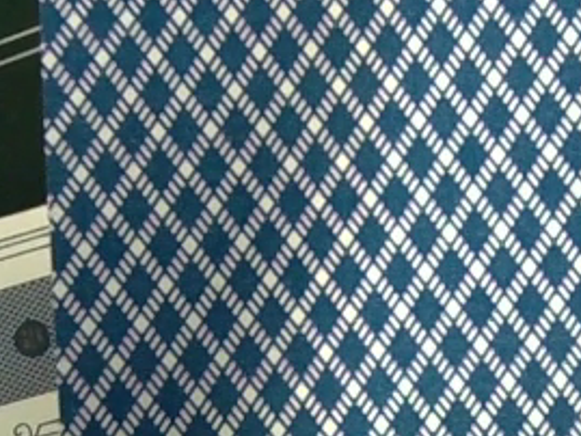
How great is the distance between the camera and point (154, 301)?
0.235 feet

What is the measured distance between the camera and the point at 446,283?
0.067 meters

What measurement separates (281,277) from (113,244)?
0.014m

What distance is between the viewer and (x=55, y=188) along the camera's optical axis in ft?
0.241

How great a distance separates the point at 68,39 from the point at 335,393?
36mm

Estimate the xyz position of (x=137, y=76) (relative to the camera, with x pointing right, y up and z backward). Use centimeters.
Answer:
(-1.2, 1.2, -7.3)

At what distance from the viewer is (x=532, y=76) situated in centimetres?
6.7

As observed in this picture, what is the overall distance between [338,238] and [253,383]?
1.4cm

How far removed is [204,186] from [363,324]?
0.017 meters

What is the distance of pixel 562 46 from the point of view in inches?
2.61

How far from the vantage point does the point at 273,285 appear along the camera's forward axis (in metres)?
0.070

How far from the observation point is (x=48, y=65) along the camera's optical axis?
73 mm

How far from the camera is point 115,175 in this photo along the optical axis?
0.073 m

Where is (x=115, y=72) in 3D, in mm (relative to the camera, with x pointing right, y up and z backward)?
(-14, 12, -73)

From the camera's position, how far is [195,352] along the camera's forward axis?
71 millimetres

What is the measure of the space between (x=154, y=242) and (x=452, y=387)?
0.027 meters

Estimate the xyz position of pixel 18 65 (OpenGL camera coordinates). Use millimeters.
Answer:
(-75, 42, -254)

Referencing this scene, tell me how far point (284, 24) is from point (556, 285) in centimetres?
3.1
